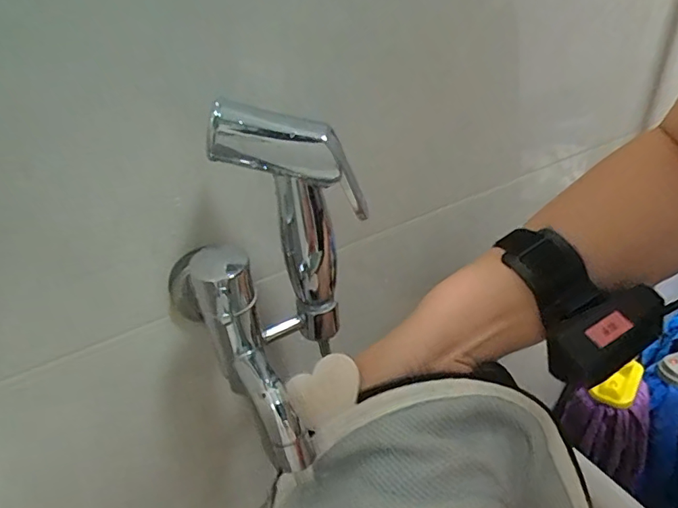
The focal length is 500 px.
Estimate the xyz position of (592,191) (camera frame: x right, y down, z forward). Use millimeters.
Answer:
(158, -39, 313)

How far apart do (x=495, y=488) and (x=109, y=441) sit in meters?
0.24

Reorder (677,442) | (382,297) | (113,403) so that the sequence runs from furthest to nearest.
(677,442) > (382,297) > (113,403)

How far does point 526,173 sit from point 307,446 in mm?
297

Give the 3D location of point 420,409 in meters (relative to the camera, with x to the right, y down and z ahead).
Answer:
(0.043, 0.082, 0.265)

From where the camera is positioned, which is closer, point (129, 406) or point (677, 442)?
point (129, 406)

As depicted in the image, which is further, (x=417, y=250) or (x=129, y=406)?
(x=417, y=250)

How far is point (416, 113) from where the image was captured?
1.134ft

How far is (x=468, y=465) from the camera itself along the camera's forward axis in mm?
250

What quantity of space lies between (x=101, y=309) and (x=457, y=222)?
27.4 centimetres

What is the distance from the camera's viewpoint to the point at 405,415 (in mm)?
264

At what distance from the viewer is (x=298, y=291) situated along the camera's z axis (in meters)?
0.31

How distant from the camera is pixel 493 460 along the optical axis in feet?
0.84

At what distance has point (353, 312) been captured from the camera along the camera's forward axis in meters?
0.40

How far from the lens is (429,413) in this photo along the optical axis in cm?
26.3

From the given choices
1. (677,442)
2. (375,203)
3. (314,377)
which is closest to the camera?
(314,377)

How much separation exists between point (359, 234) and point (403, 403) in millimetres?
138

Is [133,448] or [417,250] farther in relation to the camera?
[417,250]

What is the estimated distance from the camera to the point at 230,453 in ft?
1.28

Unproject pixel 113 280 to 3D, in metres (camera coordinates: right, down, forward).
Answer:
(-0.127, 0.015, 0.281)

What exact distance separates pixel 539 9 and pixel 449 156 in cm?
11.7

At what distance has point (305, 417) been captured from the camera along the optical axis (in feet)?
0.92

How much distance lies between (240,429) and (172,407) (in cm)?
6.4
